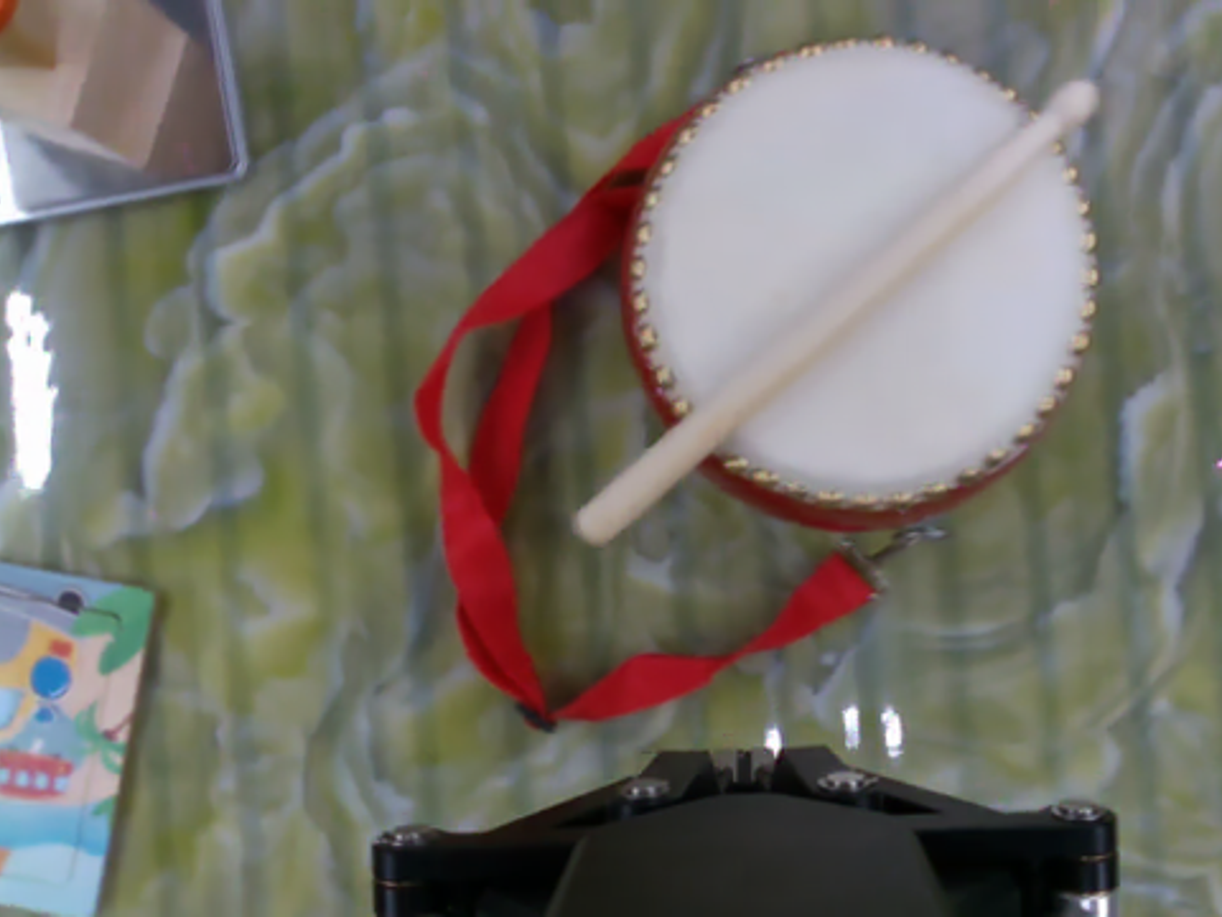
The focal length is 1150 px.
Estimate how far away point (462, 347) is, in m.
0.507
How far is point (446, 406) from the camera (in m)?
0.508
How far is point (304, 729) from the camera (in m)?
0.509
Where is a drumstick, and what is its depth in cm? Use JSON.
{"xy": [696, 436], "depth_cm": 39.4}
